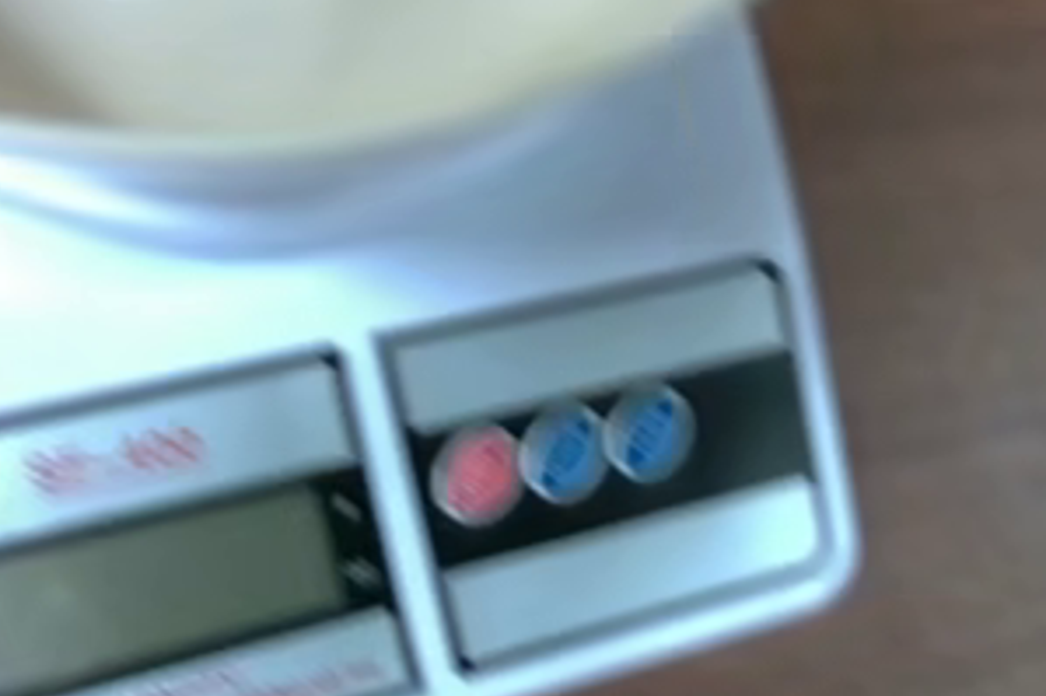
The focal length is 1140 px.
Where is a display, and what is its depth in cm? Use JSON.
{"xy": [148, 592], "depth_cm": 16.4}
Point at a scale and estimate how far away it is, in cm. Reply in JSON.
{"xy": [271, 505], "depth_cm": 16.9}
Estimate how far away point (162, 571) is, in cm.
16.5
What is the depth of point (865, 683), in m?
0.22
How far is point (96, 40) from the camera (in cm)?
14.9
